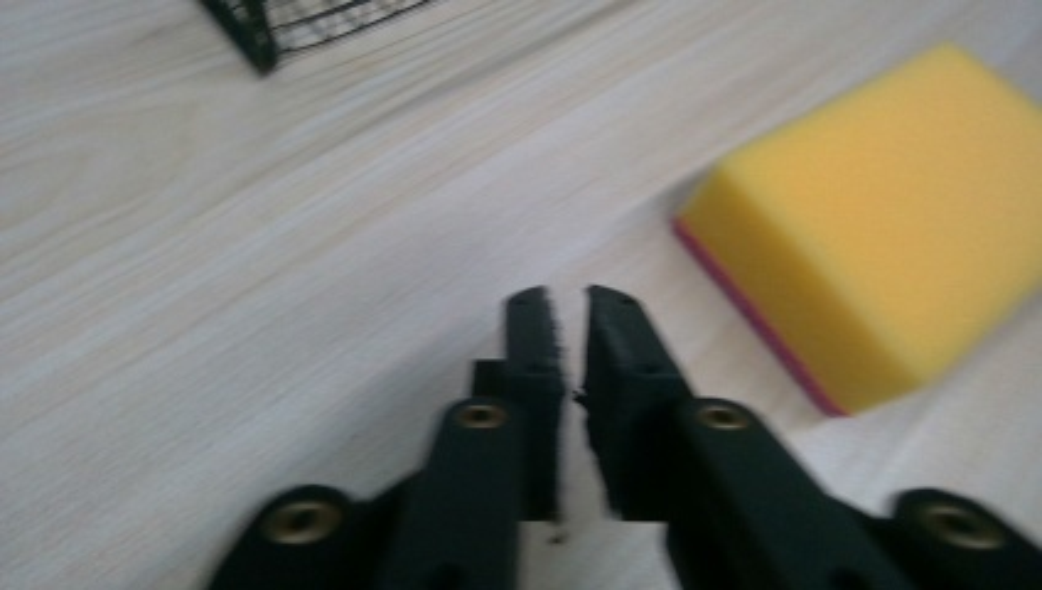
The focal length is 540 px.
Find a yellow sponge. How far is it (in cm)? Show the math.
Position in the image: (858, 227)
Opposite edges: (811, 113), (987, 328)
Apparent span = √((987 − 811)² + (328 − 113)²) = 278 px
Actual span ≈ 6.9 cm
Distance = focal length × actual span ÷ apparent span = 540 × 6.9 ÷ 278 = 13.4 cm
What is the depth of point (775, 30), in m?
0.208
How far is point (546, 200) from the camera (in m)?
0.159
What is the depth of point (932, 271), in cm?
12.9
